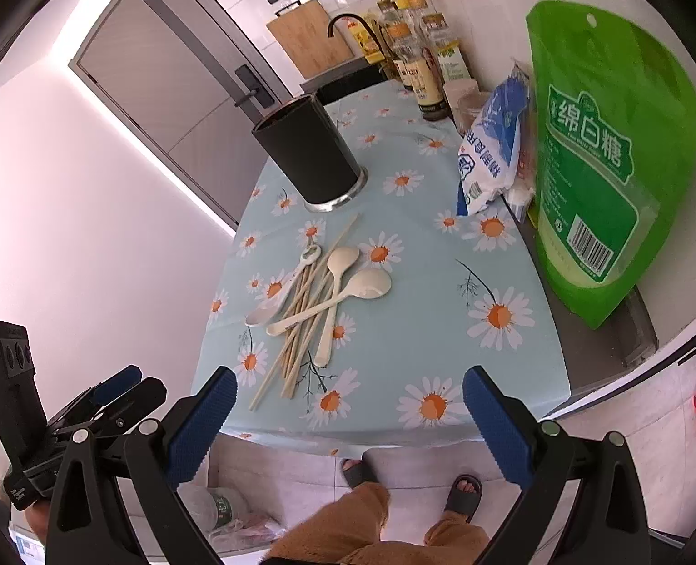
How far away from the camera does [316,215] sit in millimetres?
436

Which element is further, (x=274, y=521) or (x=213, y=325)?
(x=274, y=521)

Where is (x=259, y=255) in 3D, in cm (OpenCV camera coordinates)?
(-15.1, -4.7, 45.8)

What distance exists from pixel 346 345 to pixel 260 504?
1.387 meters

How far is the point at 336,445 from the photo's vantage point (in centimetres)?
27.0

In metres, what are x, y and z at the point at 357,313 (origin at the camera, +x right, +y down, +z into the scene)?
(0.011, 0.033, 0.300)

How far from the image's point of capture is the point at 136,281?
121.4cm

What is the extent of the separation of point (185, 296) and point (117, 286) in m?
0.470

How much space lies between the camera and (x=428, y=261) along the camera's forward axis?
293 millimetres

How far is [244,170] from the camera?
153.3 centimetres

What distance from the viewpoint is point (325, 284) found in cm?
34.6

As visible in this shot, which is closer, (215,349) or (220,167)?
(215,349)

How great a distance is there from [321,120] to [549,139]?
0.288 m

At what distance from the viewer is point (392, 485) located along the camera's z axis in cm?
88.4

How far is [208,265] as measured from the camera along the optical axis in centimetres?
171.8

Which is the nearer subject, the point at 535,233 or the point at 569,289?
the point at 569,289

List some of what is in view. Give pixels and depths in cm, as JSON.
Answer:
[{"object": "holder", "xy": [312, 155], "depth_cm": 36.0}]

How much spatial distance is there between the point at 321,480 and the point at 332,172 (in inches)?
47.83
